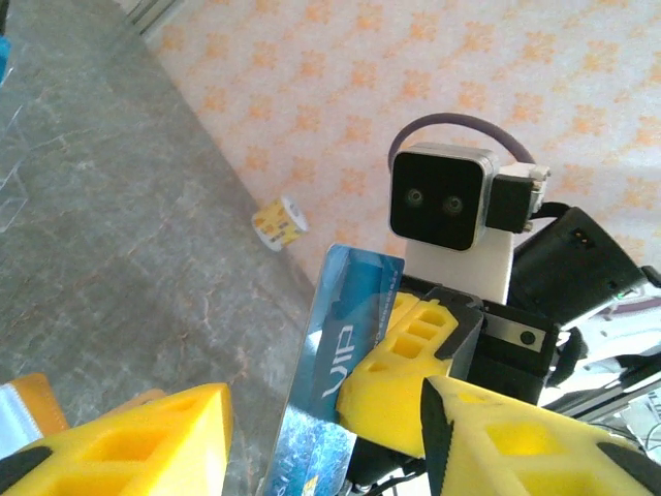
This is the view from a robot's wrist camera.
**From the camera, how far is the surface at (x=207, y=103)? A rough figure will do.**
Depth: 78 cm.

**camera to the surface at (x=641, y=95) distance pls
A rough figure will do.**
I'd say 63 cm.

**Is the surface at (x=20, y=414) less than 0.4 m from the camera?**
yes

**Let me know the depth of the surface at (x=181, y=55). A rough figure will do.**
77 cm.

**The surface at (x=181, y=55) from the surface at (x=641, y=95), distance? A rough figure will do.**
I'd say 80 cm.

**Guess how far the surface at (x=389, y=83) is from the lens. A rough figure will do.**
About 70 cm.

